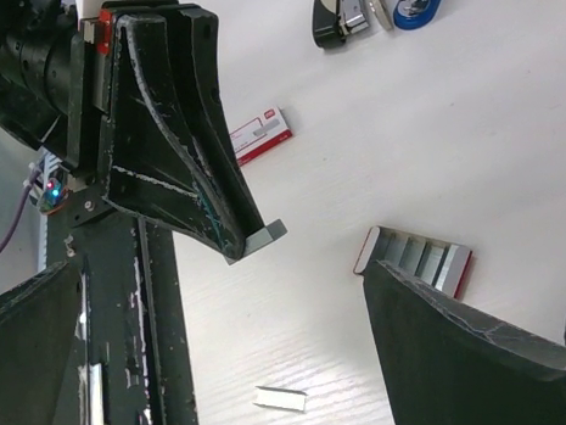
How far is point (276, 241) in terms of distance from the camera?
440 mm

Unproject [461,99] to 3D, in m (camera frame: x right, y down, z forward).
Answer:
(0.140, -0.090, 0.433)

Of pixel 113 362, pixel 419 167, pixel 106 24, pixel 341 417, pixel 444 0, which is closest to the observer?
pixel 106 24

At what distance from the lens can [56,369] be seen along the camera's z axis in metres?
0.123

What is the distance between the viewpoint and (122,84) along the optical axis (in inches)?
9.48

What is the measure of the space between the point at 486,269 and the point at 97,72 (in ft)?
0.897

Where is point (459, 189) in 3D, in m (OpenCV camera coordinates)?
(0.127, -0.017, 0.398)

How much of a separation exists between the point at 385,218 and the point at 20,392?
33.8 cm

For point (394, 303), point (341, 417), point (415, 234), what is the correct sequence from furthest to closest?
point (415, 234)
point (341, 417)
point (394, 303)

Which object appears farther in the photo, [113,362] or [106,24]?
[113,362]

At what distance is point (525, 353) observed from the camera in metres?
0.086

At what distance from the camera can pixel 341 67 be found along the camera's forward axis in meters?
0.501

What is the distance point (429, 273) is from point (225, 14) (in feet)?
1.331

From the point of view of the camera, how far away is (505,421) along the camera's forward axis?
7.9cm

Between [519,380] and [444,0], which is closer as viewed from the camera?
[519,380]

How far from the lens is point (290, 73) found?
0.525 metres

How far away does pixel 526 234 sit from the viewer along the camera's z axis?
1.195 ft

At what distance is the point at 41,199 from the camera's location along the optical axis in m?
0.570

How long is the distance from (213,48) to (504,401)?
232 millimetres

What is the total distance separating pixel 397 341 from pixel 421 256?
26.5cm

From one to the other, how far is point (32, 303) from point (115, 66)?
0.157m

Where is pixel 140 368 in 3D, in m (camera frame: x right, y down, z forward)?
(-0.121, 0.132, 0.434)

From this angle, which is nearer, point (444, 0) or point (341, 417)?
point (341, 417)
